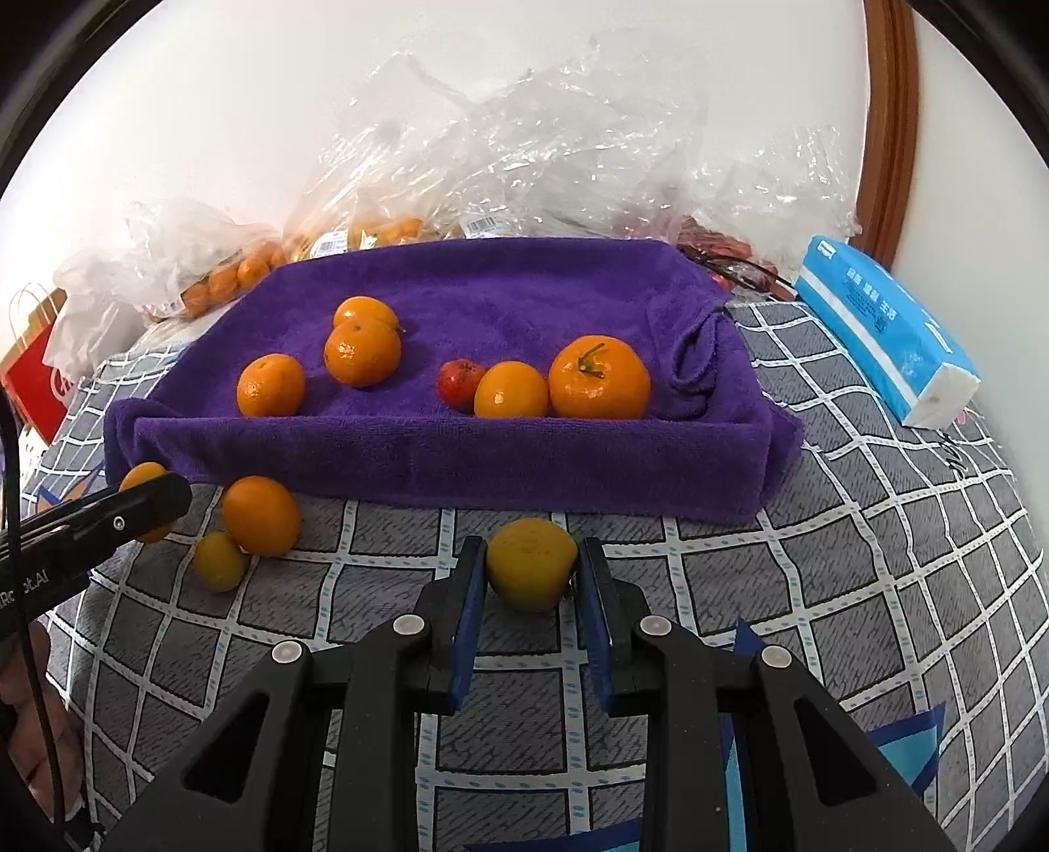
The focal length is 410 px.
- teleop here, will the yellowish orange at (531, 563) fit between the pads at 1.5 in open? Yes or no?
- yes
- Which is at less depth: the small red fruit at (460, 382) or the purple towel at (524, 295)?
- the small red fruit
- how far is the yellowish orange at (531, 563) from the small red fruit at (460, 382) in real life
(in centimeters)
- 9.9 cm
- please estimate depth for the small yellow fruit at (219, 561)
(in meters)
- 0.117 m
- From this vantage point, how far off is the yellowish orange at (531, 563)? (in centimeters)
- 10.4 cm
